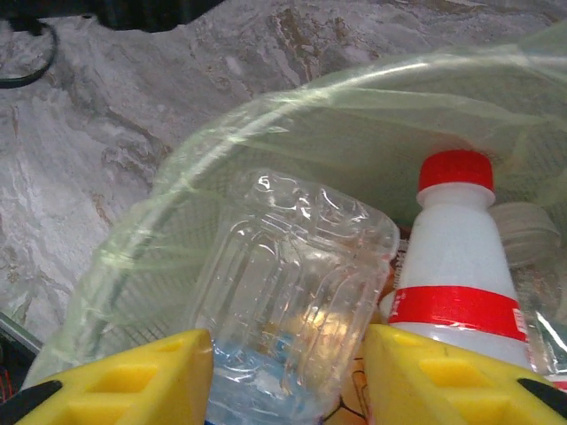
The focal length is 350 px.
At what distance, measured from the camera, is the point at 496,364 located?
2.67 inches

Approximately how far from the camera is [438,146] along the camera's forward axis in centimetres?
14.0

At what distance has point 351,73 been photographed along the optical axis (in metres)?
0.105

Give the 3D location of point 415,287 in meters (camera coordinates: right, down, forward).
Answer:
(0.050, 0.028, 0.131)

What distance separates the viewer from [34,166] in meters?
0.515

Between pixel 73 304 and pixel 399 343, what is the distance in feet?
0.361

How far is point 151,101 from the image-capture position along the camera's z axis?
47.0 centimetres

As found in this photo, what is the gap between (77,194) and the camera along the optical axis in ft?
1.600

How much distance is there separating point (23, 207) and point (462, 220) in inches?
23.46

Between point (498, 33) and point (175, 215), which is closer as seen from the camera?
point (175, 215)

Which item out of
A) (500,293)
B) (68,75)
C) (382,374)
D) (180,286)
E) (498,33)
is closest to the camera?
(382,374)

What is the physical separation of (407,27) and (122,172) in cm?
40.0

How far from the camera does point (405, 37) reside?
0.385 m

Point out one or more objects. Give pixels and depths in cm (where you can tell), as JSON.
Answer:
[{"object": "thin bag liner", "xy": [291, 123], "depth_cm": 11.4}, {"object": "red cap", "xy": [455, 169], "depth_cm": 14.4}, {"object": "clear ribbed bottle", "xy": [291, 282]}]

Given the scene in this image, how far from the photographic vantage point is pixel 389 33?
1.282 ft

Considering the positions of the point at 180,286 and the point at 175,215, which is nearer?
the point at 175,215

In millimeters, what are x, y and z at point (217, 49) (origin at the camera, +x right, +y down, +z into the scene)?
(-88, -214, 450)

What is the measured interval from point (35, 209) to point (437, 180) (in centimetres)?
56.2
